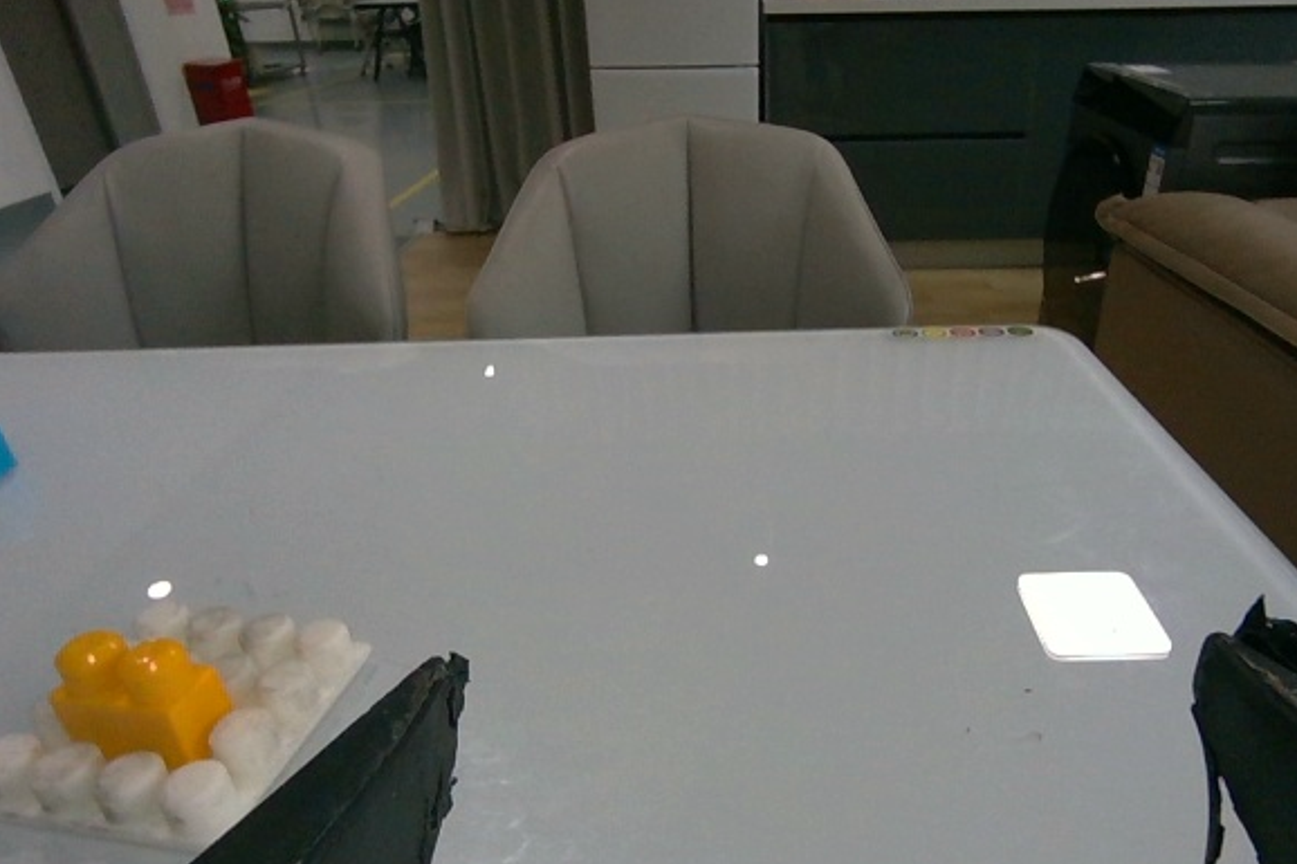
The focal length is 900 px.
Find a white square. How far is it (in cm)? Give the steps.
Position in the image: (1087, 616)
Endpoints: (1031, 617), (1154, 617)
Apparent size = 1154 − 1031 = 123 px
Actual size ≈ 7.1 cm
Depth = focal length × actual size / apparent size = 900 × 7.1 / 123 = 52.0 cm
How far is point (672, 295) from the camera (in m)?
1.03
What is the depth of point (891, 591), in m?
0.54
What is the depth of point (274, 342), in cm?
102.9
